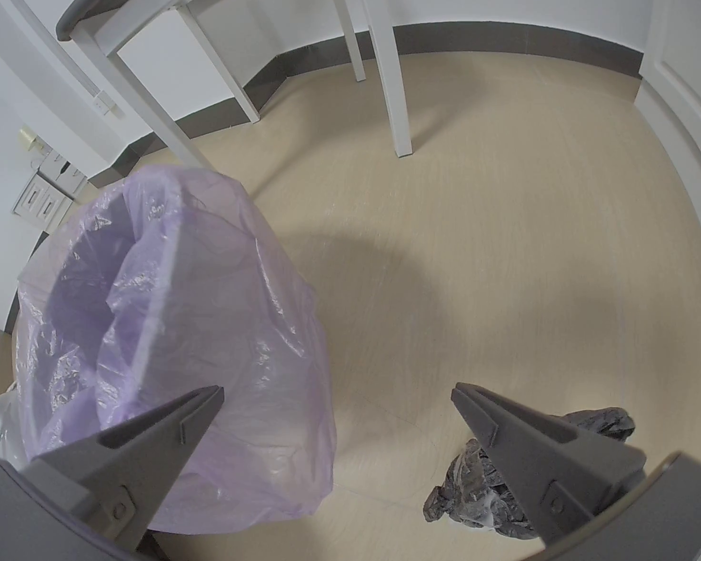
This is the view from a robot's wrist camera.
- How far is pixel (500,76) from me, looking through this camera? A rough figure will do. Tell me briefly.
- Relative to the camera, pixel (500,76) sits at a depth of 43 cm.
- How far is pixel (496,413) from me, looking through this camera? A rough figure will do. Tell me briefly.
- Relative to the camera, pixel (496,413) sits at a depth of 7 cm.
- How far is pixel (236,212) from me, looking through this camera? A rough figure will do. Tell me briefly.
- Relative to the camera, pixel (236,212) sits at a depth of 13 cm.
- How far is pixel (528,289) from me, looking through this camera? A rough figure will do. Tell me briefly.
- Relative to the camera, pixel (528,289) sits at a depth of 26 cm.
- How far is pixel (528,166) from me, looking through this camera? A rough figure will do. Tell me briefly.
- Relative to the camera, pixel (528,166) sits at a depth of 32 cm.
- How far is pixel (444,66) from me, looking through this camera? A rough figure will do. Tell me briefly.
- Relative to the camera, pixel (444,66) sits at a depth of 50 cm.
